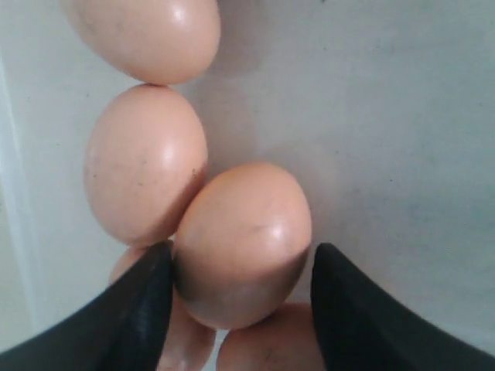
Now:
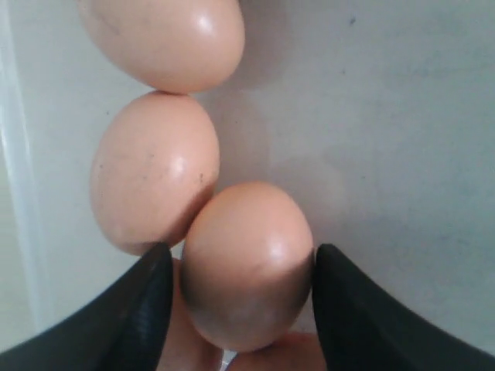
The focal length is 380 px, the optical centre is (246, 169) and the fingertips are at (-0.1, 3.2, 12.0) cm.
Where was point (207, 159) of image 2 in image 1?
[196, 151]
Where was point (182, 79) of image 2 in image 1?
[163, 73]
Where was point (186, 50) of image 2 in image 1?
[165, 42]
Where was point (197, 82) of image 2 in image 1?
[177, 75]
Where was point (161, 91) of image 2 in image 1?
[145, 84]
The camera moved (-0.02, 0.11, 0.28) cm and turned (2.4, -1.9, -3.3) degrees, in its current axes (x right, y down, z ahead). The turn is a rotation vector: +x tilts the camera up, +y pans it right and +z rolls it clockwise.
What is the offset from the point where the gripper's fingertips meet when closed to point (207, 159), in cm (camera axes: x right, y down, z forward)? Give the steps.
Same point in image 1: (196, 151)
Lens distortion: small
With the camera's turn undone = (196, 151) rotated by (-2.4, 1.9, 3.3) degrees = (209, 164)
Parallax in y = 164 - 159 = 5 px, too small to triangulate
Estimated depth ≈ 11.8 cm
Right of the camera = (x - centre x) * depth / focal length = (207 - 246) * 11.8 / 380 = -1.2 cm
Down from the camera = (y - centre y) * depth / focal length = (159 - 169) * 11.8 / 380 = -0.3 cm
Offset = (right, down, depth) - fingertips = (-1.2, -0.3, 11.8) - (-0.1, 3.2, 12.0) = (-1.1, -3.5, -0.2) cm
Between the fingers? no
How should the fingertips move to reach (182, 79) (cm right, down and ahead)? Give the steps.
Same point in image 1: (163, 73)
Lens distortion: small
With the camera's turn undone = (163, 73) rotated by (-2.4, 1.9, 3.3) degrees = (182, 86)
Parallax in y = 86 - 79 = 7 px, too small to triangulate
Estimated depth ≈ 10.7 cm
Right of the camera = (x - centre x) * depth / focal length = (182 - 246) * 10.7 / 380 = -1.8 cm
Down from the camera = (y - centre y) * depth / focal length = (79 - 169) * 10.7 / 380 = -2.5 cm
Offset = (right, down, depth) - fingertips = (-1.8, -2.5, 10.7) - (-0.1, 3.2, 12.0) = (-1.7, -5.7, -1.3) cm
Between the fingers? no
